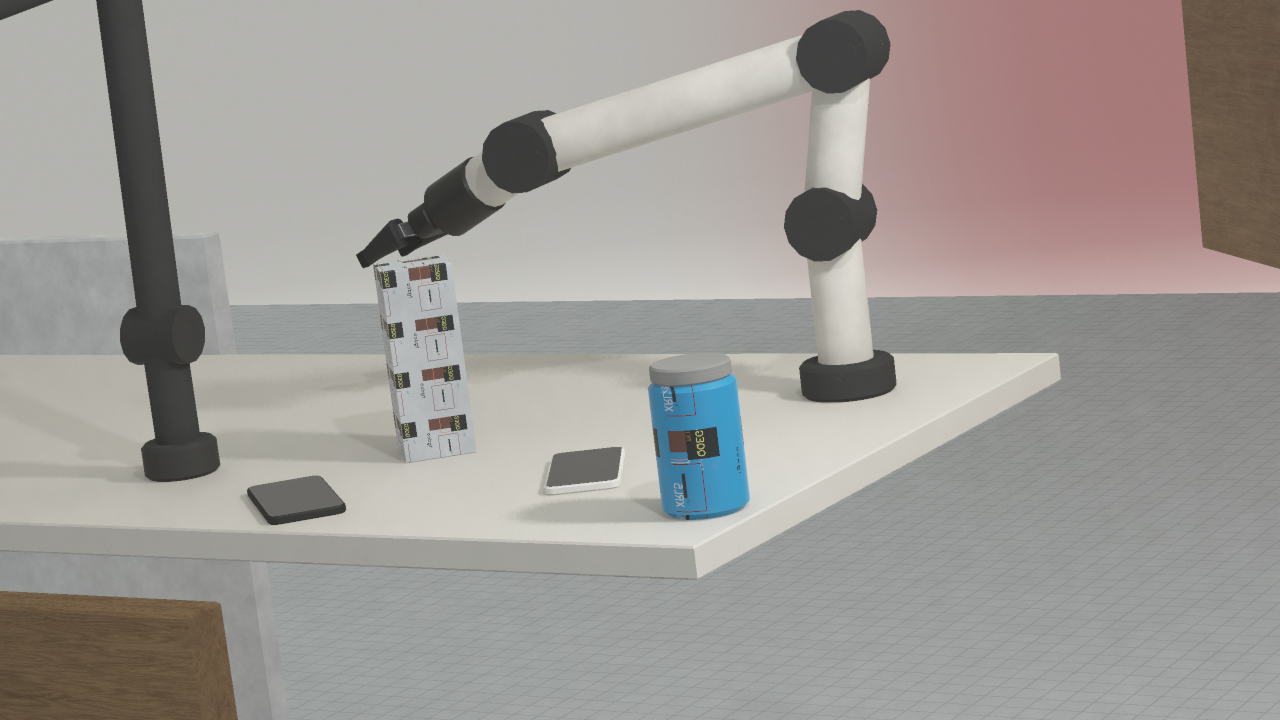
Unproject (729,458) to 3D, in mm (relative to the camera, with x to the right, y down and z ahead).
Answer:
(78, 86, 2799)

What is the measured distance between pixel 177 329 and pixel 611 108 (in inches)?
19.07

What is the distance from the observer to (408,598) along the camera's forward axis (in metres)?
5.626

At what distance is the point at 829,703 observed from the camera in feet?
15.531

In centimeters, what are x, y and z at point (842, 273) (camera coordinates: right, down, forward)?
(20.2, -8.6, 321.1)

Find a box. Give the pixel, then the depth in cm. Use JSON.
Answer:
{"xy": [424, 358], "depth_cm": 316.5}

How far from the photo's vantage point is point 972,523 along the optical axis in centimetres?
567.5

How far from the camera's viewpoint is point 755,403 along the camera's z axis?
3.264m

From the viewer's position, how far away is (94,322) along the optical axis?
4.897 meters

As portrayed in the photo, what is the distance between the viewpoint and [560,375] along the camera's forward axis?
3.534m

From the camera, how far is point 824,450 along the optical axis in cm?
301.6

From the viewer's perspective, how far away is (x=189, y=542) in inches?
118.56

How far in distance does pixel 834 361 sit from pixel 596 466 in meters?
0.327

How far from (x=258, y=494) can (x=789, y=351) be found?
4.417m

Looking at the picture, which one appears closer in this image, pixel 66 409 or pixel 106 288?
pixel 66 409

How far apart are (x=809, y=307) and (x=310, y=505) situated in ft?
16.472

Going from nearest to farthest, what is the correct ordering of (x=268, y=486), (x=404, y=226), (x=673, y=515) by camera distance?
(x=673, y=515) < (x=268, y=486) < (x=404, y=226)

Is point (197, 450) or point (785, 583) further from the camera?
point (785, 583)
